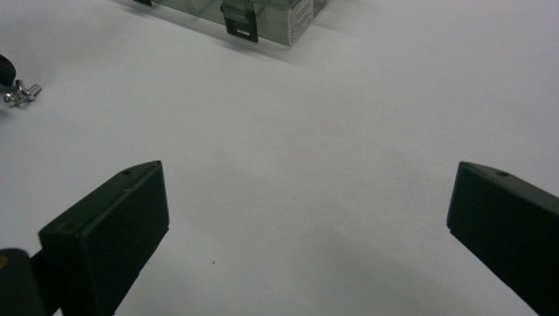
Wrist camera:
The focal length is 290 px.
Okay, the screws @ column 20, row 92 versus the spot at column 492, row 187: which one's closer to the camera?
The spot at column 492, row 187 is closest.
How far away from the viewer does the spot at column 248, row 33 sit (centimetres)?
Estimated at 21.0 cm.
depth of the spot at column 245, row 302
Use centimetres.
Looks like 13.7 cm.
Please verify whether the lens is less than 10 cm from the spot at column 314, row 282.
no
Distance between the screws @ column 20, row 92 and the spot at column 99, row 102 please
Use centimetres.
About 6.8 cm, straight-line.
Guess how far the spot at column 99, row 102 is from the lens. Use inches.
It's about 8.3 in away.
